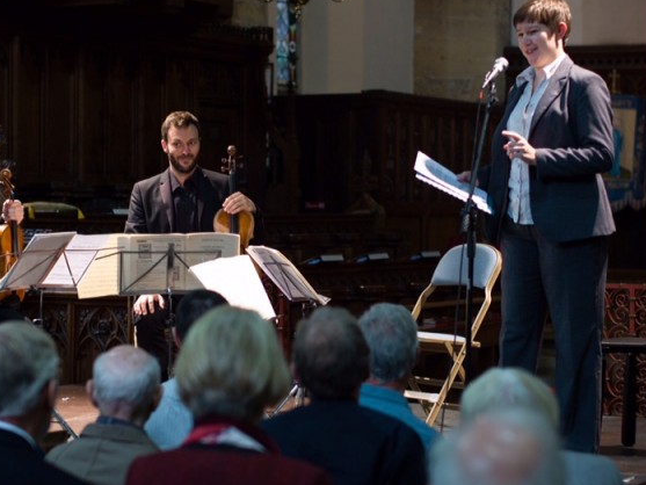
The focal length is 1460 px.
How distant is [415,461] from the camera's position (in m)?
3.34

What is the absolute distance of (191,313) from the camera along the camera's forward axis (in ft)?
14.5

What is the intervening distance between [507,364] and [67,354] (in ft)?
13.6

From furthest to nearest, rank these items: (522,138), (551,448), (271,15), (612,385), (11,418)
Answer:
(271,15)
(612,385)
(522,138)
(11,418)
(551,448)

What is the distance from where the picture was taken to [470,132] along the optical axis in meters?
18.1

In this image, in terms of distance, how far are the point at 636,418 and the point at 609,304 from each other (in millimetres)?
1417

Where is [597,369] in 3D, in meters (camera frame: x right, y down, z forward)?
(1.00, 0.46, 5.38)

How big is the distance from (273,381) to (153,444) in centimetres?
55

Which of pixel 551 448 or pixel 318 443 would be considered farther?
pixel 318 443

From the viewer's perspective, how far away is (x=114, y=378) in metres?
3.32

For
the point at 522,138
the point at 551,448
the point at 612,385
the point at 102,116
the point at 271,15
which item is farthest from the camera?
the point at 271,15

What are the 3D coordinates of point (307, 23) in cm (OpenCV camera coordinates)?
(-18, -265, 1776)

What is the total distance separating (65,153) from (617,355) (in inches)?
251

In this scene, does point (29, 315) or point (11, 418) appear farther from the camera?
point (29, 315)

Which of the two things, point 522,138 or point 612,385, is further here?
point 612,385

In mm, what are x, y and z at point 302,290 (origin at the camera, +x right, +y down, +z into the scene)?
(-87, 199, 6069)

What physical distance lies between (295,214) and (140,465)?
438 inches

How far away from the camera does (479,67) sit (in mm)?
18387

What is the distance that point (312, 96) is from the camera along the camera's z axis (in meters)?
17.0

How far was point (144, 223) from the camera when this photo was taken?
22.4 ft

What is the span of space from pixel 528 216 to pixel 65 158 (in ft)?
27.3

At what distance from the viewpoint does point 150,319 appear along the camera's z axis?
21.9 ft

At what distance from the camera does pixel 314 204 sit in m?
15.7
